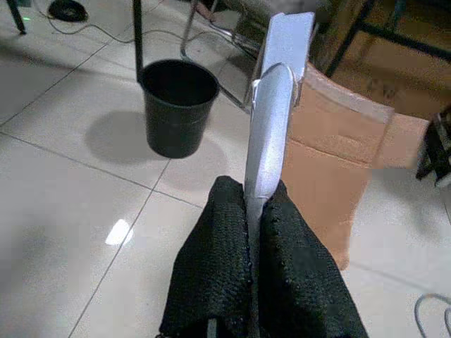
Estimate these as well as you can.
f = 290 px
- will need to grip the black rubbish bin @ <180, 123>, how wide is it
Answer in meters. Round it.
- around 0.20 meters
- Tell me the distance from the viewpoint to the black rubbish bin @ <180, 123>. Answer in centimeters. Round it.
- around 87 centimeters
